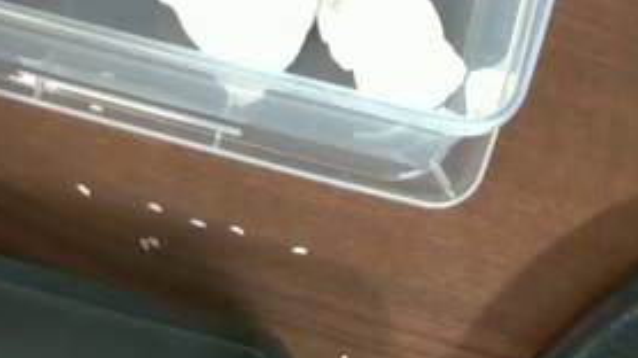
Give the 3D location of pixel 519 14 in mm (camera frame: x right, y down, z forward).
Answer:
(68, -56, 252)

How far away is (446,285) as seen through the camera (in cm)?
32.9

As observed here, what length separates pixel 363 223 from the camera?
0.33 metres

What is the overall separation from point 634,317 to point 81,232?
24.4 centimetres

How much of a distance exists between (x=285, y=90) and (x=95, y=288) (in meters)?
0.14

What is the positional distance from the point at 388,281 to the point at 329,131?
0.232 ft

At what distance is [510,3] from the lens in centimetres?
28.0

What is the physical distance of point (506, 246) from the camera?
333mm

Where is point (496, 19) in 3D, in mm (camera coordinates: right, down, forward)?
(76, -68, 316)

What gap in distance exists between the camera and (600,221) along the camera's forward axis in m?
0.34

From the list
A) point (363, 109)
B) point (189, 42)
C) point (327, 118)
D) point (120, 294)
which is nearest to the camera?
point (363, 109)

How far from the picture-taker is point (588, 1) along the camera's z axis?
36.2 cm

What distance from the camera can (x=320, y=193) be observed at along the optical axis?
0.34 m

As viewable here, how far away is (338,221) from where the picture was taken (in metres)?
0.33

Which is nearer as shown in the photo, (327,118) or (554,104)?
(327,118)

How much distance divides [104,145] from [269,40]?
90mm

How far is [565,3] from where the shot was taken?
36.2 centimetres

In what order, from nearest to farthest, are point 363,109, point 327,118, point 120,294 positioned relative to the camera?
point 363,109, point 327,118, point 120,294

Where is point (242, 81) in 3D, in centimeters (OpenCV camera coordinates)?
(-2.5, -3.2, 24.4)

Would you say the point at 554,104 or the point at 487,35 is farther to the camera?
the point at 554,104

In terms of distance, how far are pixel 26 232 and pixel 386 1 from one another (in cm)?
18.8

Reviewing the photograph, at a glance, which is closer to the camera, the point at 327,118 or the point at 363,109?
the point at 363,109

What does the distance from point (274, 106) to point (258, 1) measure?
5.3cm
